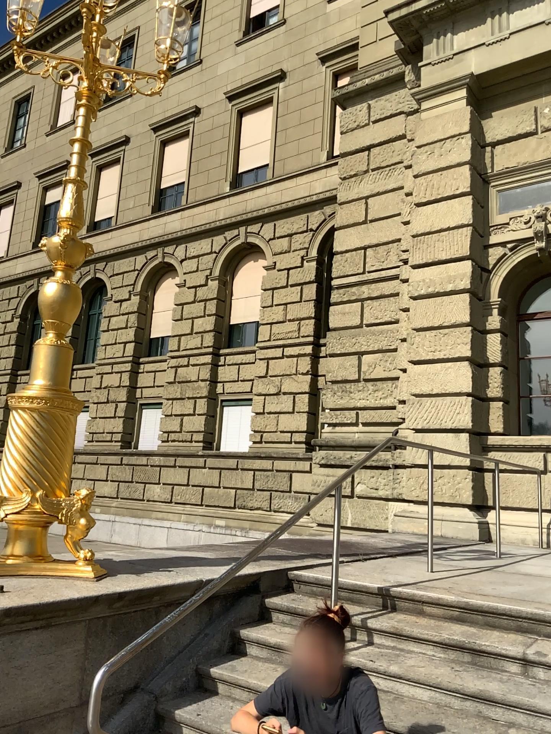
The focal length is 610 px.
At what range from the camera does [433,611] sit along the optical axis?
371 centimetres

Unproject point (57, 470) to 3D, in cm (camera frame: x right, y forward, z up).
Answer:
(-123, 348, -63)

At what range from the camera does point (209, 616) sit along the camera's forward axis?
3.80m

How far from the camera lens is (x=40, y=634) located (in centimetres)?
285

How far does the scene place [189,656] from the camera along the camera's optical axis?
349 cm

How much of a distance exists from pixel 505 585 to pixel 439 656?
1.09 metres

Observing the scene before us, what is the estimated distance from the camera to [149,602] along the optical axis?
344 cm

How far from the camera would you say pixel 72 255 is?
144 inches

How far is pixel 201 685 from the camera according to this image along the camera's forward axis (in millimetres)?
3461

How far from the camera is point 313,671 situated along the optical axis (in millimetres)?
2291

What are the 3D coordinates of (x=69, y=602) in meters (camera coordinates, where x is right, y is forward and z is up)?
(-0.99, 2.94, -1.17)

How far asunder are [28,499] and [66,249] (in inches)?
57.7

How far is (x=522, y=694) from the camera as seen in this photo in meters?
2.86

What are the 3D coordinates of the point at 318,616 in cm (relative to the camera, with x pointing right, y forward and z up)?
(16, 227, -96)
